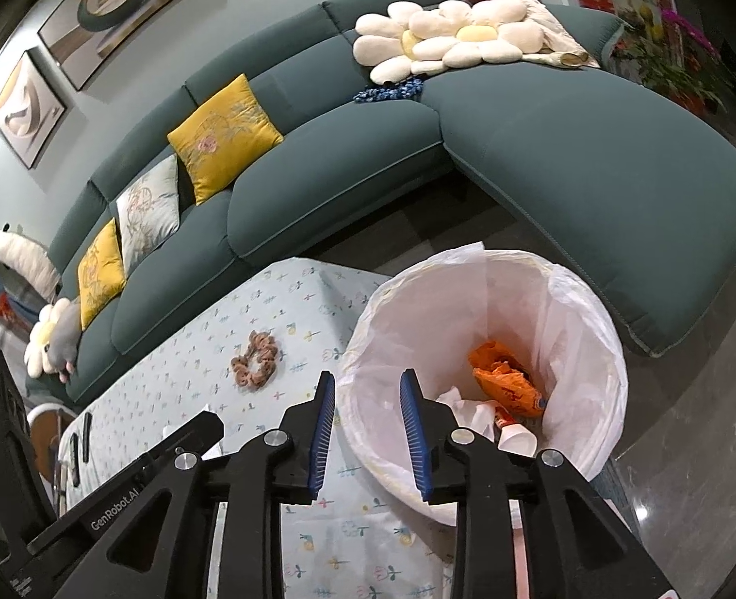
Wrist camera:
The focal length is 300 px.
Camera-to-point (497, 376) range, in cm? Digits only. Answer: 34.3
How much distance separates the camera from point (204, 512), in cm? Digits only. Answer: 5.8
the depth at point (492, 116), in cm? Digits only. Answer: 56.2
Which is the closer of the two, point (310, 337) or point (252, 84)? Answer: point (310, 337)
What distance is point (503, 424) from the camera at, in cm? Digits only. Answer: 31.2
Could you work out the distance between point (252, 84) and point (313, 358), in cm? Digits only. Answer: 123.1
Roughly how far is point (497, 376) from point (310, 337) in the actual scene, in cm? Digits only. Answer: 23.5
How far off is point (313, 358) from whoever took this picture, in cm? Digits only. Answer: 33.3
